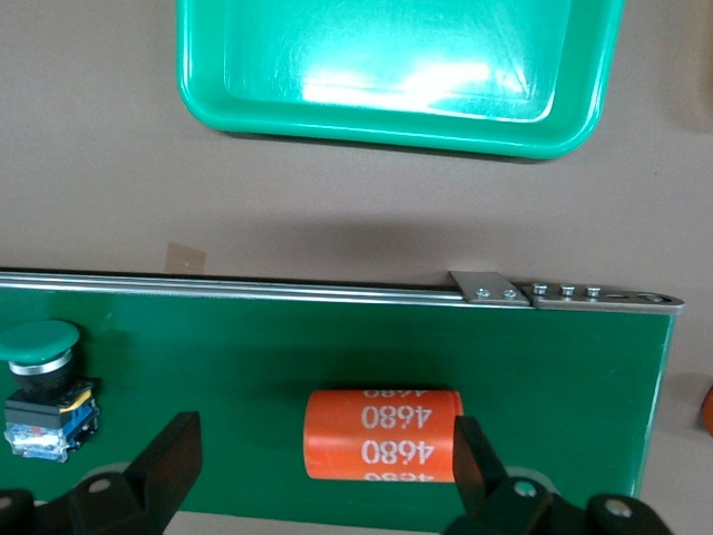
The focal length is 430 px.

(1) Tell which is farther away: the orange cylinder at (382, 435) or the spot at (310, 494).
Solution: the spot at (310, 494)
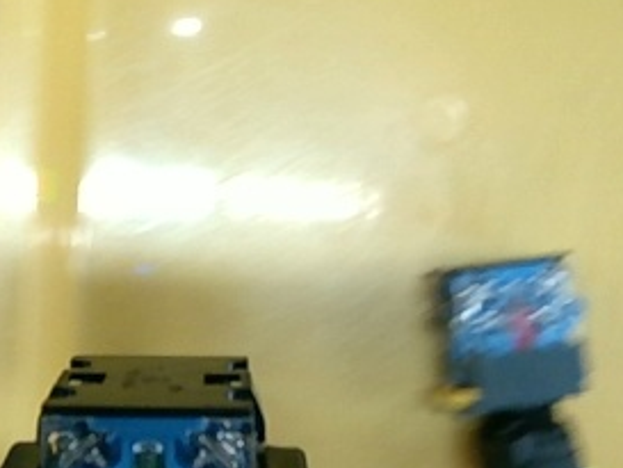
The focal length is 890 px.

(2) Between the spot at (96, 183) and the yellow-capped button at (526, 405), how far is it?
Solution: 0.138 metres
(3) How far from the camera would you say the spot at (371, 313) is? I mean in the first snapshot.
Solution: 0.235 metres
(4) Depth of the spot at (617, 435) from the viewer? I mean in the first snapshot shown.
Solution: 0.245 metres
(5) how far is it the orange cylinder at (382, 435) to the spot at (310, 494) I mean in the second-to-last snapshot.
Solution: 0.082 metres
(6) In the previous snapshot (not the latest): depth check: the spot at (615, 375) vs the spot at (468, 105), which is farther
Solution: the spot at (468, 105)
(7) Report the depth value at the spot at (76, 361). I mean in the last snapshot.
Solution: 0.155 metres
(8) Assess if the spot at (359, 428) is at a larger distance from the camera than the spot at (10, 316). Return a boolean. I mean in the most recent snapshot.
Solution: true
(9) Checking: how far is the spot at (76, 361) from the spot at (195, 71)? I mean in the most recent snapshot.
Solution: 0.130 metres
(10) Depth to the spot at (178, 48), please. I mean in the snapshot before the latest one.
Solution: 0.255 metres
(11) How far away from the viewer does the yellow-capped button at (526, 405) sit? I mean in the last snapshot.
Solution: 0.257 metres
